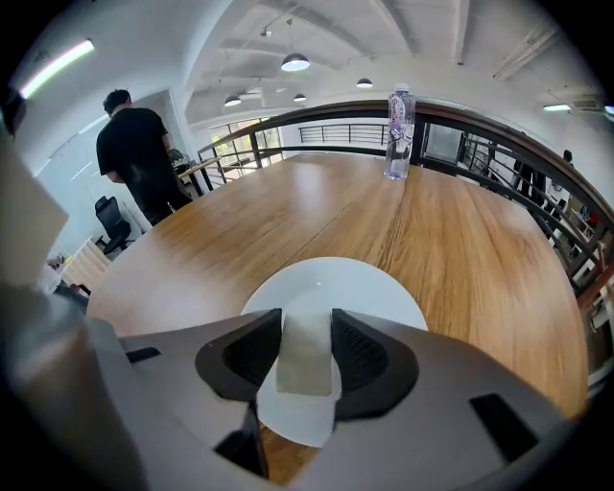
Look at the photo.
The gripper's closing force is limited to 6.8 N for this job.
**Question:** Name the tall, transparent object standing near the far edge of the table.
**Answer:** A plastic bottle

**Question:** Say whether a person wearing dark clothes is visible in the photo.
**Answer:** Yes, a person in dark clothes is standing on the left.

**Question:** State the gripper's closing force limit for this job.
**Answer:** The closing force limit is 6.8 N.

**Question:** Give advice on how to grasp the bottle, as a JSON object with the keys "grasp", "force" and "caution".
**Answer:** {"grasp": "close the jaws around the sides of the body", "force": "gentle but firm", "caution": "keep it upright and avoid crushing or tipping it"}

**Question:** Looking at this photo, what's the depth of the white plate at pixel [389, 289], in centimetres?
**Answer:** About 11.4 centimetres

